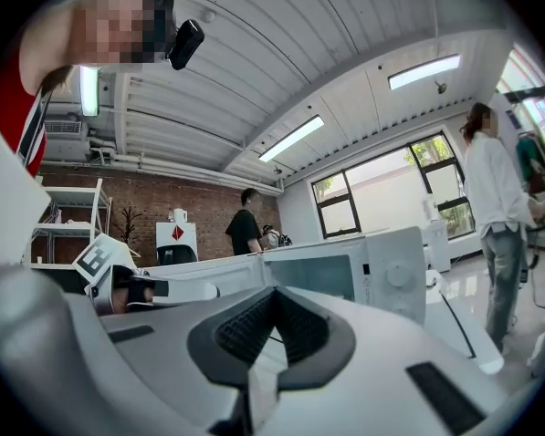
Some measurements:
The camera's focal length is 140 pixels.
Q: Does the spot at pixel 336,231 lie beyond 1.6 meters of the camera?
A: Yes.
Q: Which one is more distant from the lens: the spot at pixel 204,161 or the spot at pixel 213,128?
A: The spot at pixel 204,161.
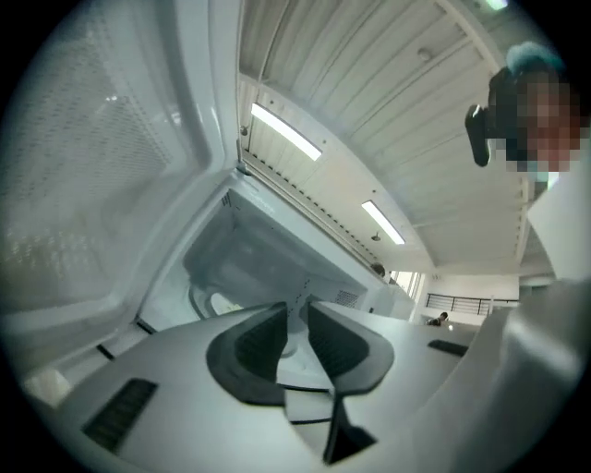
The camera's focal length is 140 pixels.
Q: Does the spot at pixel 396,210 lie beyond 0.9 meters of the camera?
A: Yes.
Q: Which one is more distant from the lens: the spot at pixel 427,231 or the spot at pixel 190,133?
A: The spot at pixel 427,231.
